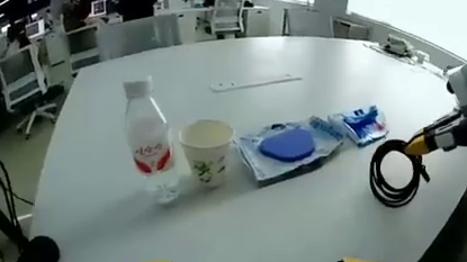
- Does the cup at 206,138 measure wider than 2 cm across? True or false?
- true
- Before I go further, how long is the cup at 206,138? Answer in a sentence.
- I'd guess 8.7 cm.
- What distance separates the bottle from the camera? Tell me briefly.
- Depth: 23.5 cm.
